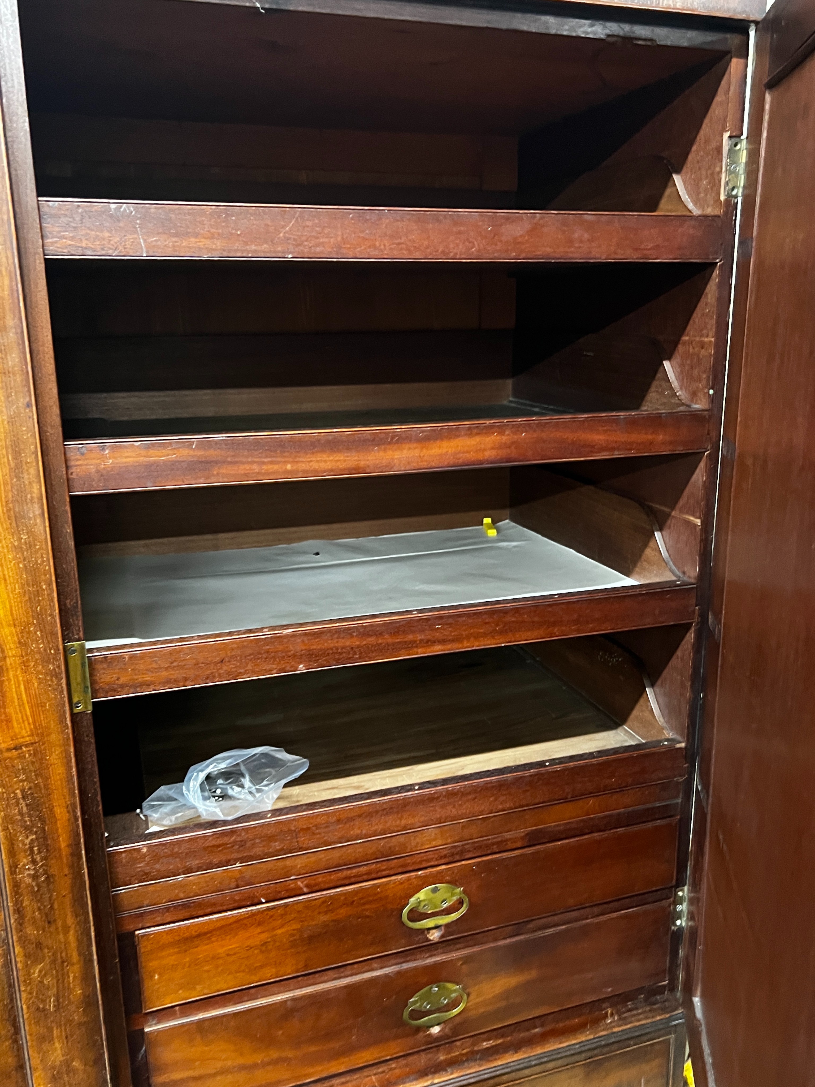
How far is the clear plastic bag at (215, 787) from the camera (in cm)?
109.7
